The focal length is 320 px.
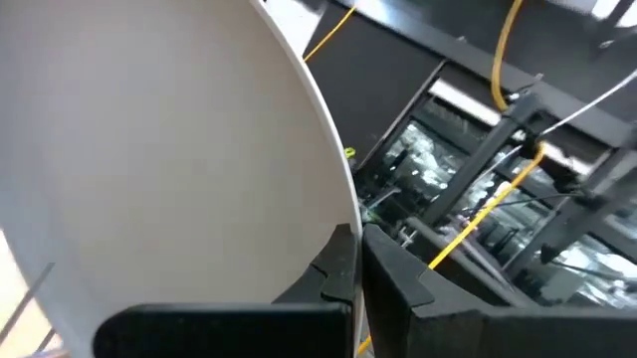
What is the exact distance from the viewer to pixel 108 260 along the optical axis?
6.49 inches

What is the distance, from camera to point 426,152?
10.651 feet

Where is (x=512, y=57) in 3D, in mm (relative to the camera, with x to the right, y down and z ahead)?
(1735, -1135, 2894)

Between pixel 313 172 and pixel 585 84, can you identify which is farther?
pixel 585 84

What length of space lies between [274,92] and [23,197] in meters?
0.14

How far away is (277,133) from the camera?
12.2cm

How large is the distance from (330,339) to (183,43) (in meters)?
0.13

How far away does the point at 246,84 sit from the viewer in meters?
0.12

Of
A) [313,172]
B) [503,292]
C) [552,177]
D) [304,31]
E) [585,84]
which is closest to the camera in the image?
[313,172]

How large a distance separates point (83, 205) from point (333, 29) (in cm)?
359.5

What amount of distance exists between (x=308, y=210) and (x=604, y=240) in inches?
140.66

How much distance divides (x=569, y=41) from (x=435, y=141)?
4.518 ft

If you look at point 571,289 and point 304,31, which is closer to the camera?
point 571,289

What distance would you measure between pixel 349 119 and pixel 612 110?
216.7 cm

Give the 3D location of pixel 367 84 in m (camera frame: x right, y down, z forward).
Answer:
(0.475, -0.998, 3.270)

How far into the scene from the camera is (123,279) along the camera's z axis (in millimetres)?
164

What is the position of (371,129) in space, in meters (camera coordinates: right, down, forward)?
(0.506, -0.522, 3.214)

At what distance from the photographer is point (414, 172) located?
3255 millimetres

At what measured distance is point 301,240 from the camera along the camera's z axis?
0.13 m

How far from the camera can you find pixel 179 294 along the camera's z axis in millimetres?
156

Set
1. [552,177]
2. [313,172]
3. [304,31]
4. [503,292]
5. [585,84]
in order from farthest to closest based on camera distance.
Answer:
[304,31], [585,84], [552,177], [503,292], [313,172]

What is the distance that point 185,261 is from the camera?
0.15 metres
